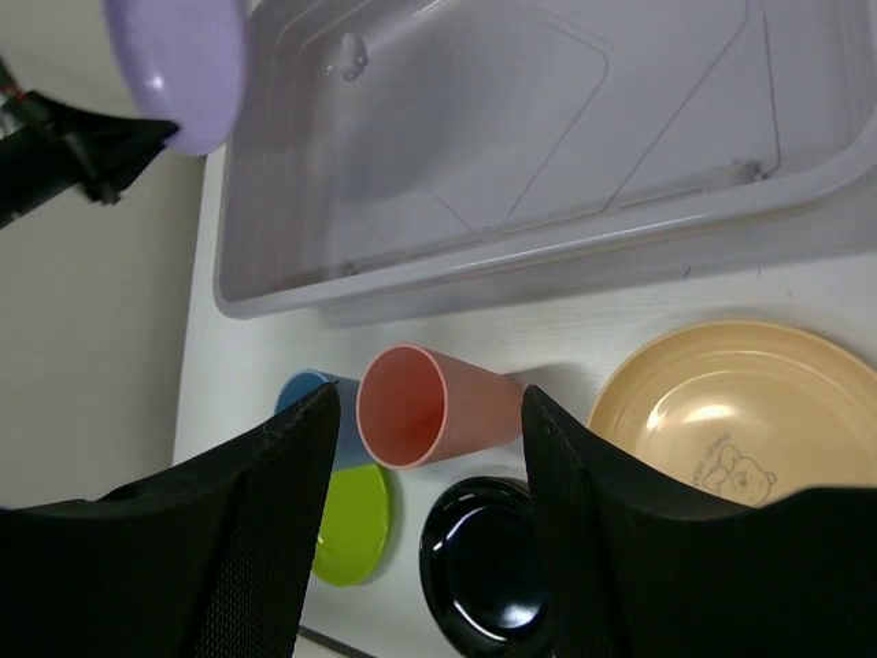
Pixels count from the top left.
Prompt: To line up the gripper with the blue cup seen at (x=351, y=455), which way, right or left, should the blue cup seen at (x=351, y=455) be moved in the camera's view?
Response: right

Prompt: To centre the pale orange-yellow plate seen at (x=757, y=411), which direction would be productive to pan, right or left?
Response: right

